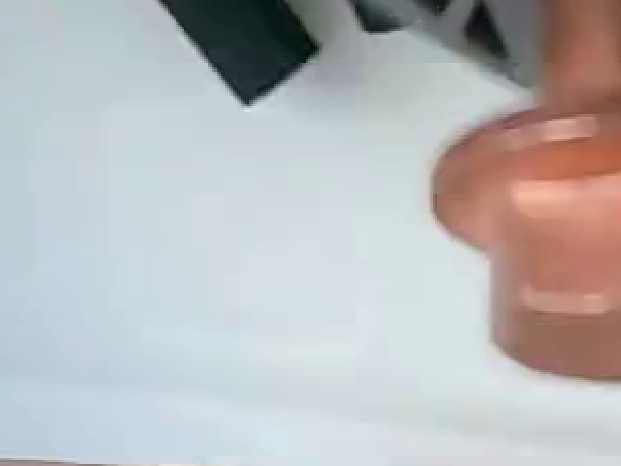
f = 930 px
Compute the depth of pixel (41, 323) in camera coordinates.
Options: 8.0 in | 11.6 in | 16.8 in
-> 11.6 in
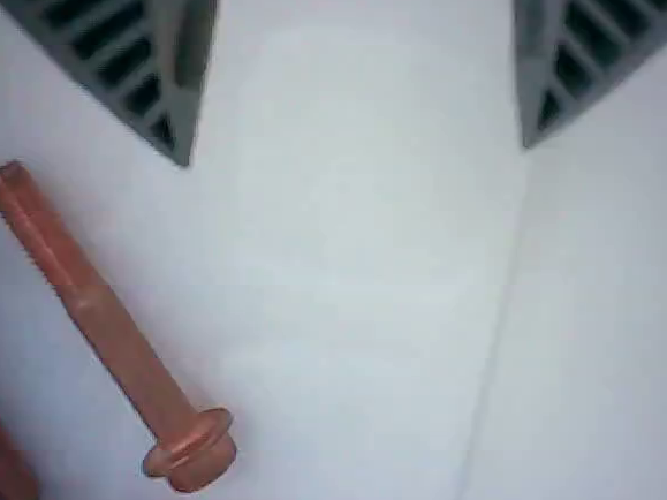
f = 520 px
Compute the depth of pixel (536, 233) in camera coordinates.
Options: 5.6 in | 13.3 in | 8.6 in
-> 8.6 in
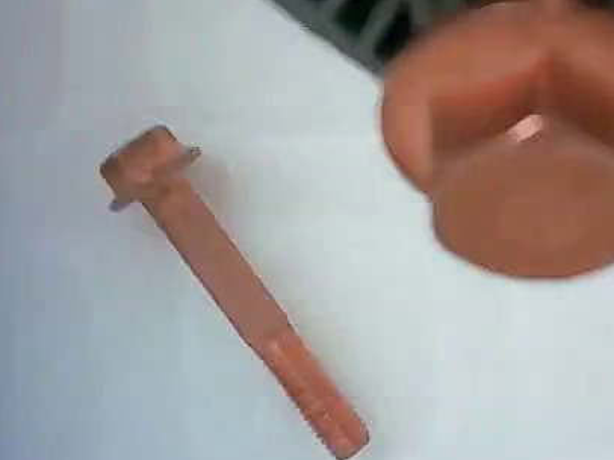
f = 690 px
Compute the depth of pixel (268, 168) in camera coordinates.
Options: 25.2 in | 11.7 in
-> 11.7 in
